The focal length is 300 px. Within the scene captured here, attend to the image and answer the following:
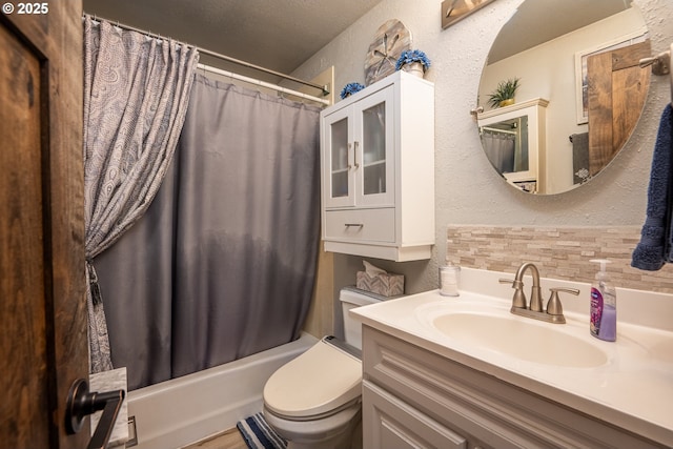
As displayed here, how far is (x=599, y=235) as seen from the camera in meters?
0.88

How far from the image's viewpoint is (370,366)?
3.05 ft

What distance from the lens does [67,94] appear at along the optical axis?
1.48ft

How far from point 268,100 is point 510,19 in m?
1.27

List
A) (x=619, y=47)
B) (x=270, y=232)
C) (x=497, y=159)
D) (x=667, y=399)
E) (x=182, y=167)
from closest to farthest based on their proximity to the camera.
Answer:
(x=667, y=399), (x=619, y=47), (x=497, y=159), (x=182, y=167), (x=270, y=232)

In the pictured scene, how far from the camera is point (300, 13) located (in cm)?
168

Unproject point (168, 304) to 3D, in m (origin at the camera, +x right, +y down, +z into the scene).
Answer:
(-0.84, 0.40, 1.51)

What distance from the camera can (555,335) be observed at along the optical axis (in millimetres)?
841

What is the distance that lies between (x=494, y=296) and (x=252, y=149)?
1.44 meters

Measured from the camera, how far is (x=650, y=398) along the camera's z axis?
51 cm

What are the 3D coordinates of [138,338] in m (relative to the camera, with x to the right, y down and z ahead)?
(-0.96, 0.55, 1.45)

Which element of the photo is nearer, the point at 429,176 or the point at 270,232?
the point at 429,176

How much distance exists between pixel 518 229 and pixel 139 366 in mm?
1773

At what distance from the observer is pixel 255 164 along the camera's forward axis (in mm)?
1775

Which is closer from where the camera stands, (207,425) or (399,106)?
(399,106)

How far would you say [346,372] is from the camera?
1.28 m

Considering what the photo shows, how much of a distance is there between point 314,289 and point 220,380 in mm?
763

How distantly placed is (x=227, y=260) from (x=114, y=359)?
670 mm

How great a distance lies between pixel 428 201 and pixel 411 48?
748 mm

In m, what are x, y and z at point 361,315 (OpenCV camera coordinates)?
(0.08, 0.29, 0.94)

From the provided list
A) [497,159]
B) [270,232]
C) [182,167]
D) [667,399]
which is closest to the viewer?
[667,399]

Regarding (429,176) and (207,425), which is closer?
(429,176)

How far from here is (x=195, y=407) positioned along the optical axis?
154 cm
